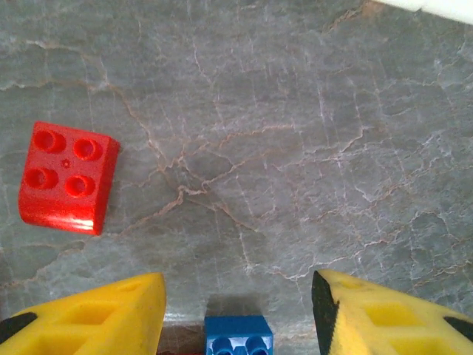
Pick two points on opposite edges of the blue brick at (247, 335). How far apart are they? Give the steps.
Actual span: about 3.1 cm
Edges: (205, 335), (272, 335)
Apparent span = 272 - 205 = 67 px
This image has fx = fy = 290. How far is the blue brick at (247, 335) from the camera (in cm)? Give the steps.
Depth = focal length * actual span / apparent span = 290 * 3.1 / 67 = 13.4 cm
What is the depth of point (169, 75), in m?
0.15
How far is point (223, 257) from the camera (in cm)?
15.2
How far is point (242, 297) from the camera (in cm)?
15.3
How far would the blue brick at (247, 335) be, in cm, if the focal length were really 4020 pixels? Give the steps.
Depth = focal length * actual span / apparent span = 4020 * 3.1 / 67 = 186.0 cm
